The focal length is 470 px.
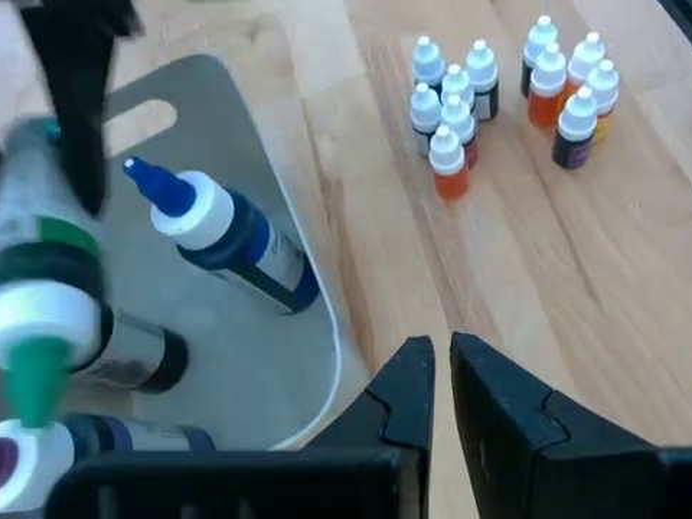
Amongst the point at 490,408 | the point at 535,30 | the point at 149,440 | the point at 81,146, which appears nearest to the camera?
the point at 490,408

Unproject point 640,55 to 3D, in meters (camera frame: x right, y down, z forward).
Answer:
(0.173, -0.120, 0.258)

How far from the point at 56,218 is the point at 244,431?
0.437 ft

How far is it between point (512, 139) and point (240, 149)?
0.520 ft

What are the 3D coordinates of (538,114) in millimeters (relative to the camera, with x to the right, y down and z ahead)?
(108, -81, 252)

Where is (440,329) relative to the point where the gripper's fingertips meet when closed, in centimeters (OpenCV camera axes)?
(2.6, 1.5, 12.1)

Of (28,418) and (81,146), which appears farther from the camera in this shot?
(81,146)

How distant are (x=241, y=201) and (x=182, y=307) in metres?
0.113

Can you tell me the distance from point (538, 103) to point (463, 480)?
195mm

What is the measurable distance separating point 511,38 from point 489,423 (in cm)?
28.7

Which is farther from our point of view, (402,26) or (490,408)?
(402,26)

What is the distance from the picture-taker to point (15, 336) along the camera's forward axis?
0.139m

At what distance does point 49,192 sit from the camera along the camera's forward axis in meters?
0.160

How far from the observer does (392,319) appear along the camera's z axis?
9.40 inches

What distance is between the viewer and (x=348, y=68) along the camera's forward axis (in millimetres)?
321

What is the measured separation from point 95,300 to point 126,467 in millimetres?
133

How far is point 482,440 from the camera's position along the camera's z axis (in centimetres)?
7.8

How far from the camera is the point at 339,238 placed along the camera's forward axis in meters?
0.268

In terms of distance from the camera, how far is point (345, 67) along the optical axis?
32.2cm

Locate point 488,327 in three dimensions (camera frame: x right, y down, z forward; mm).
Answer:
(70, 33, 222)

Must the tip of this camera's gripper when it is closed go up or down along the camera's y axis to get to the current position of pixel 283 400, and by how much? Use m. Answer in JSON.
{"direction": "down", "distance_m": 0.050}

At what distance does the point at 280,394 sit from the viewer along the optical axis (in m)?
0.238

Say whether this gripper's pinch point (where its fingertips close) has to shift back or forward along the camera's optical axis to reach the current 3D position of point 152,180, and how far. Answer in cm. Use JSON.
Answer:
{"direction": "forward", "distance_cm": 5.7}

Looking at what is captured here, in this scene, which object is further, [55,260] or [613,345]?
[613,345]

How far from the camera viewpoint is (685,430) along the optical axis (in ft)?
0.591

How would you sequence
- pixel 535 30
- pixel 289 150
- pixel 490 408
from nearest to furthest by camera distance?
pixel 490 408 → pixel 535 30 → pixel 289 150

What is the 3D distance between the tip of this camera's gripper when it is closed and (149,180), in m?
0.114
